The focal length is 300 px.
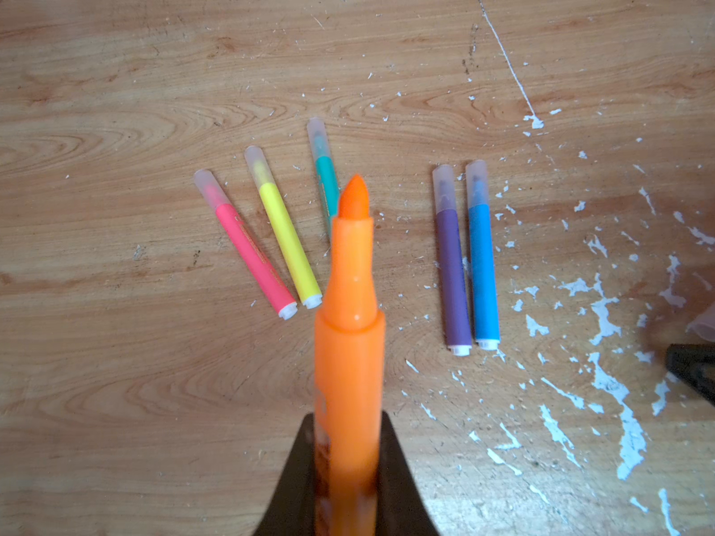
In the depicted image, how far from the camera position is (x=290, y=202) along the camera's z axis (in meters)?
0.244

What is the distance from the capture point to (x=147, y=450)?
20.0 centimetres

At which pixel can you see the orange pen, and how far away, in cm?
(351, 287), 5.8 cm

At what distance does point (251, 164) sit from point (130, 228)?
11.2 centimetres

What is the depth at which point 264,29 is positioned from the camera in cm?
28.9

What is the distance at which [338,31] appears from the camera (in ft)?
0.948

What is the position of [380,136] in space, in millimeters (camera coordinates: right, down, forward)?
(20, -108, 261)

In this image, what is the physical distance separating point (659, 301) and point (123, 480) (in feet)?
1.277

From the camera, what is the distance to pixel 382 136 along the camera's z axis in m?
0.261

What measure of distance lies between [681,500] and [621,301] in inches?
4.51

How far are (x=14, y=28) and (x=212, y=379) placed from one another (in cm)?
40.8

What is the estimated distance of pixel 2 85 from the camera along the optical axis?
268mm

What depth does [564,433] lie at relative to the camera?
20.9 centimetres

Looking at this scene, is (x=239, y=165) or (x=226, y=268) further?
(x=239, y=165)

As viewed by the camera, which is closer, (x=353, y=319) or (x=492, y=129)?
(x=353, y=319)

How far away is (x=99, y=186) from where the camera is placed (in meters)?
0.245

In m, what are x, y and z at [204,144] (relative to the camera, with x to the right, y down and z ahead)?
(-0.136, -0.103, 0.256)

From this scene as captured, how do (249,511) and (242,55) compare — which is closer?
(249,511)
